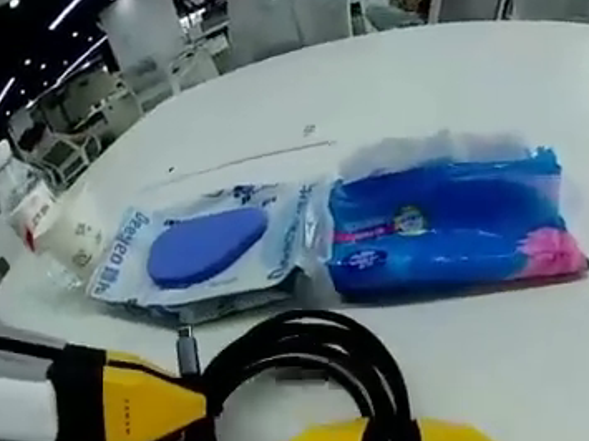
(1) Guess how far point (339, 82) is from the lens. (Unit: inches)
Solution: 19.9 in
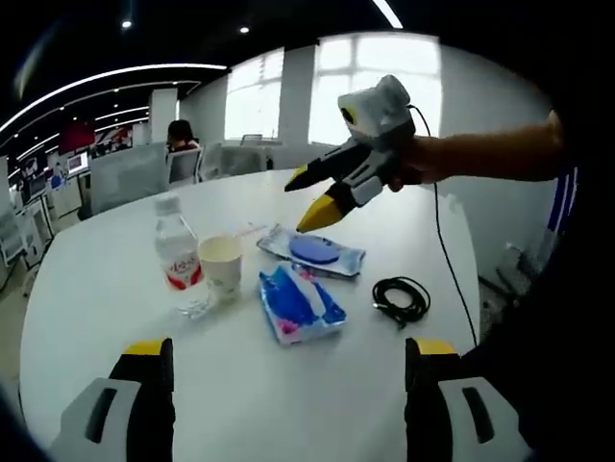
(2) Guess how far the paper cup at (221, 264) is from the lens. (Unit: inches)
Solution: 10.1 in
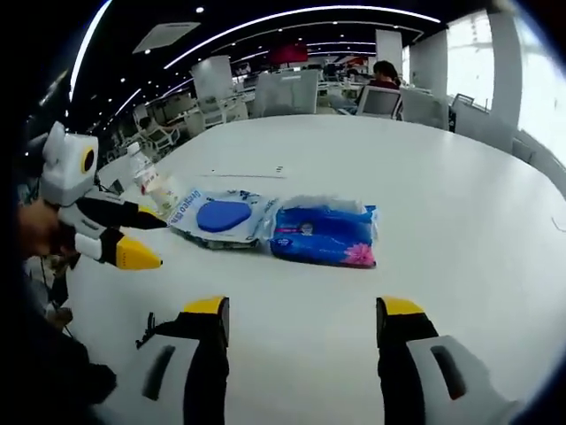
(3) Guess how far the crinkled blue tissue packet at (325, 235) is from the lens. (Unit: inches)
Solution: 9.5 in
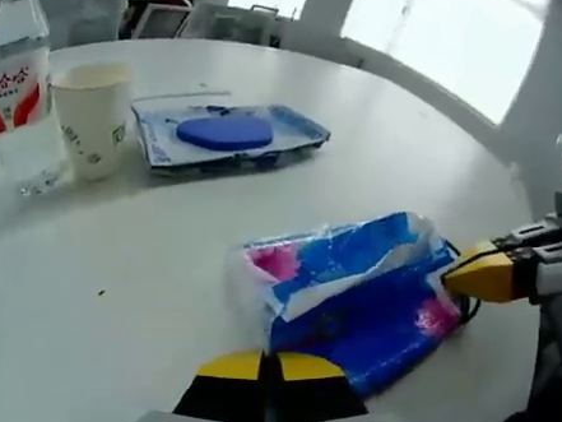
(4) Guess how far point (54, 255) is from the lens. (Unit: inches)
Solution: 5.2 in
